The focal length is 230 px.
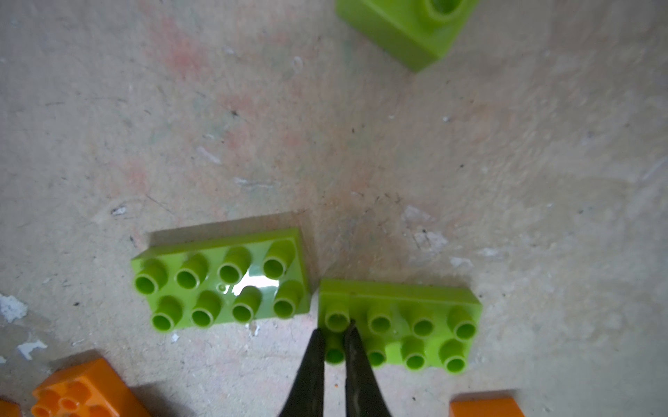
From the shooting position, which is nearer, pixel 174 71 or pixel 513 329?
pixel 174 71

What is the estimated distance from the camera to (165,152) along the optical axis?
0.279 ft

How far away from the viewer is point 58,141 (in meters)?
0.085

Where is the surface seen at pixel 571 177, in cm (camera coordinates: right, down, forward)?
(8.7, -1.0, 8.5)

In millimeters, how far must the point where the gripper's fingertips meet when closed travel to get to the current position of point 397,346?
26

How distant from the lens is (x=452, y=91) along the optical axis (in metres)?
0.077

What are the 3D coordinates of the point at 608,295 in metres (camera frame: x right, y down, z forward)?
(0.117, 0.035, 0.099)

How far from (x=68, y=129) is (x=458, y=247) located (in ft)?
0.493

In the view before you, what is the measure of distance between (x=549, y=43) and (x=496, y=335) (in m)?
0.108

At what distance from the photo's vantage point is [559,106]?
0.078 metres

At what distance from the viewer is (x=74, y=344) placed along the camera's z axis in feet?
0.375

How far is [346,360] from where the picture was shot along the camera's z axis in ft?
0.267

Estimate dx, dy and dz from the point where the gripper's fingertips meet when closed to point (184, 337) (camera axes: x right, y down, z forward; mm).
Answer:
(-71, 7, 16)

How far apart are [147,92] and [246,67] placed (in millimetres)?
35

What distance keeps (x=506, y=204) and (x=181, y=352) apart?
15.6 centimetres

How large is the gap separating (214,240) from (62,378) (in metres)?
0.105

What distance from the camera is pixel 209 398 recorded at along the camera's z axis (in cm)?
12.3

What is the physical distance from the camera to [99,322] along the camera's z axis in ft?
0.360

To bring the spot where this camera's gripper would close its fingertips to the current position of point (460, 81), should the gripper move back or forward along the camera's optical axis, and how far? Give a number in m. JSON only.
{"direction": "back", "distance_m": 0.019}

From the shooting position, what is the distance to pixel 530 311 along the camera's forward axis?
10.2 cm

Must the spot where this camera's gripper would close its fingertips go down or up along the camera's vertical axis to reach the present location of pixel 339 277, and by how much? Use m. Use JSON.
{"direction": "up", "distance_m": 0.023}

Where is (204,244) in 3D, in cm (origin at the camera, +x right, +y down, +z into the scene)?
(-5.0, 1.3, 9.1)

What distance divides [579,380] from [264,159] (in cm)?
17.6

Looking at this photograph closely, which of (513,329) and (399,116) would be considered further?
(513,329)
